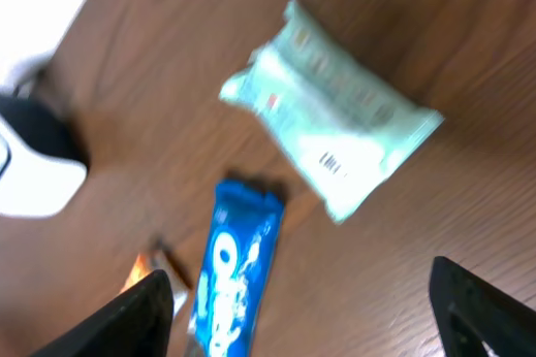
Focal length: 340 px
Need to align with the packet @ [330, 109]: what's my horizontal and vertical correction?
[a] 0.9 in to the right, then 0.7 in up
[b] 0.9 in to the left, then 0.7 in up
[a]
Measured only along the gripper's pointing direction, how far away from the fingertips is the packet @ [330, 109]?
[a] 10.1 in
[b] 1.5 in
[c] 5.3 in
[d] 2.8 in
[c]
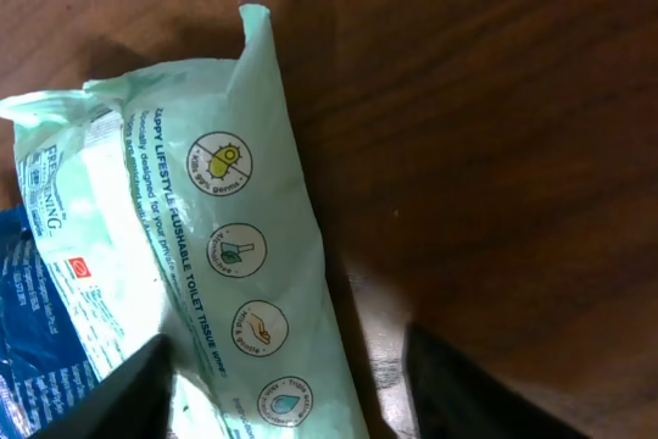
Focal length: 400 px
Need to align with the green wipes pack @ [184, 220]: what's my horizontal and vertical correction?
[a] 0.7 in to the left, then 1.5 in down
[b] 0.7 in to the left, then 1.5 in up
[b]
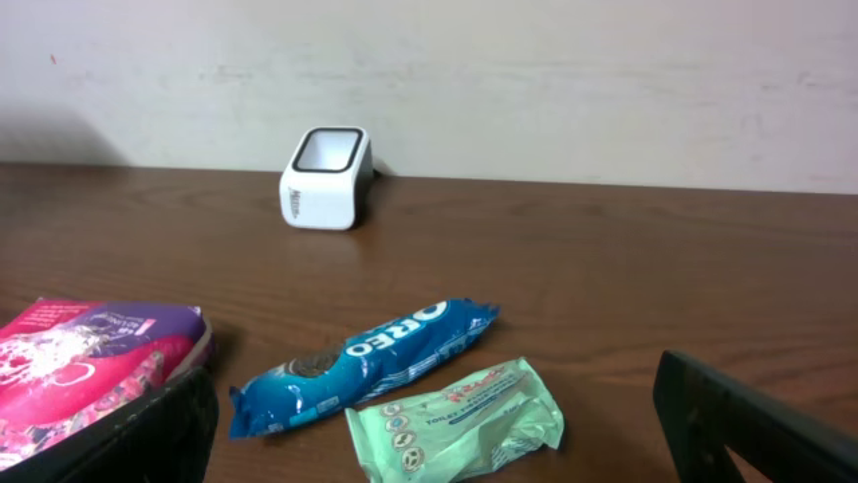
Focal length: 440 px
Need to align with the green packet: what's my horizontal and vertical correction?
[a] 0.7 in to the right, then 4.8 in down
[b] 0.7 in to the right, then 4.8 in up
[a]
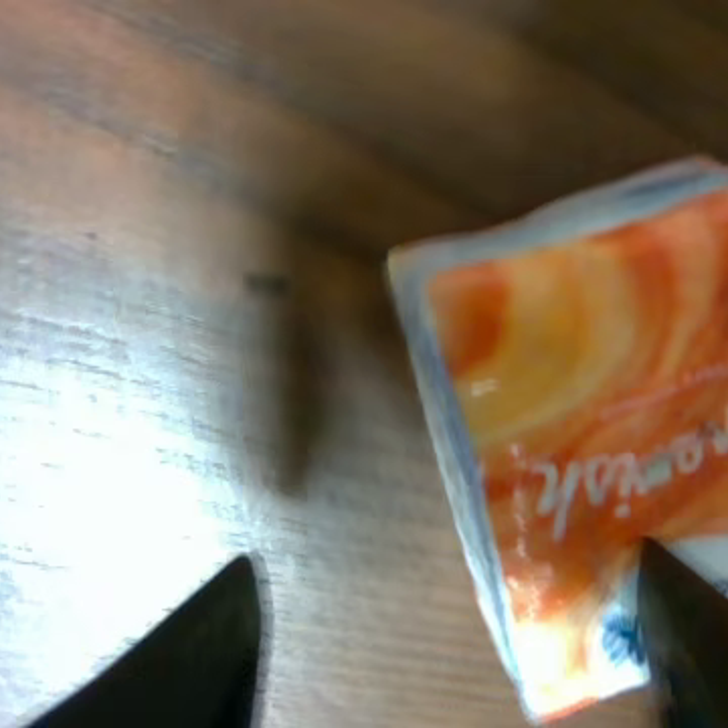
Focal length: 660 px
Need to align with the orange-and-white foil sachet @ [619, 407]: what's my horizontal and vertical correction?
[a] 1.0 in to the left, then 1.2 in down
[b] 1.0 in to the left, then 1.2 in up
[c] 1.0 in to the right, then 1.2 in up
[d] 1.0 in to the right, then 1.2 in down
[c]
